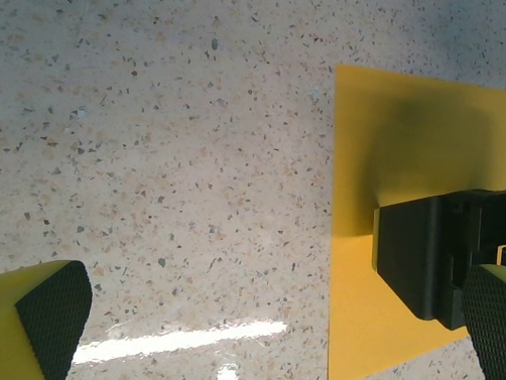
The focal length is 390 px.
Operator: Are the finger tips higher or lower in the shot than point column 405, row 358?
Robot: higher
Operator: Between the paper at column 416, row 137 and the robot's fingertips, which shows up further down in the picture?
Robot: the robot's fingertips
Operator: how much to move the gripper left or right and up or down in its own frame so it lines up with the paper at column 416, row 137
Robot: 0.09 meters to the right, 0.05 meters down
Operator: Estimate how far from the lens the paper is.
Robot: 0.26 meters
